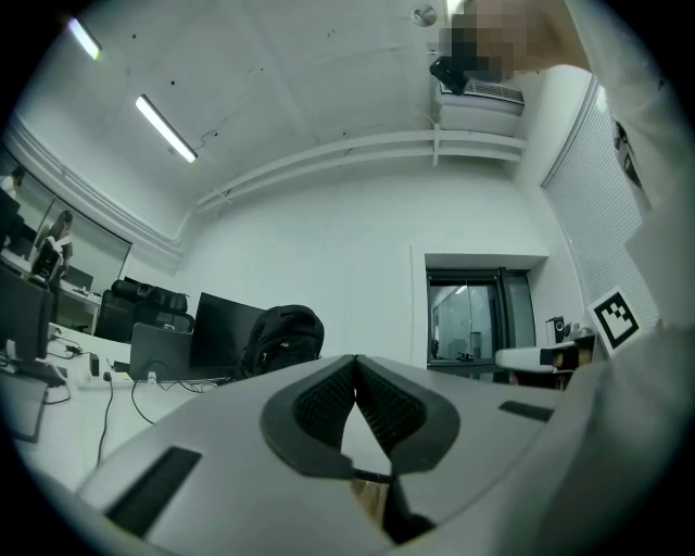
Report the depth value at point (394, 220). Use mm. 1400 mm
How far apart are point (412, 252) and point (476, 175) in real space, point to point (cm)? 125.5 cm
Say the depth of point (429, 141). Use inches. 49.4 in
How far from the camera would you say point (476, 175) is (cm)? 132.8 cm
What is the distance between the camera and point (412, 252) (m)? 1.216 m
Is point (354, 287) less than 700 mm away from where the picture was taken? no
